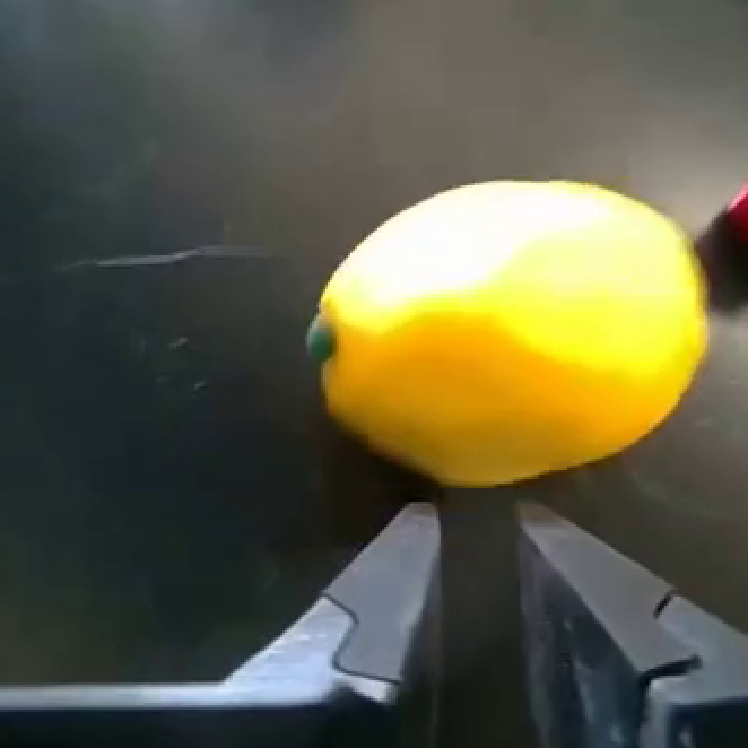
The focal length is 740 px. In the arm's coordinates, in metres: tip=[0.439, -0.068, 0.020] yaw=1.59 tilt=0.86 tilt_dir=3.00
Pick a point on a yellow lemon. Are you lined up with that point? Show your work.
Yellow lemon: at (507, 328)
Spot straight below the gripper: (450, 581)
Offset right in the image ≈ -0.001 m
Offset up in the image ≈ 0.025 m
Image right, in the arm's axes = (cos(yaw), sin(yaw)) = (cos(1.59), sin(1.59)) = (-0.019, 1.000)
Image up, in the arm's axes = (-sin(yaw), cos(yaw)) = (-1.000, -0.019)
Move = offset right * image right + offset up * image up = -0.001 * (-0.019, 1.000) + 0.025 * (-1.000, -0.019) = (-0.025, -0.001) m
Target = tip + move = (0.439, -0.068) + (-0.025, -0.001) = (0.414, -0.069) m
Distance to move = sqrt((-0.025)^2 + (-0.001)^2) = 0.025 m
Lined up (within 0.02 m)? 0.025 >= 0.02, so no
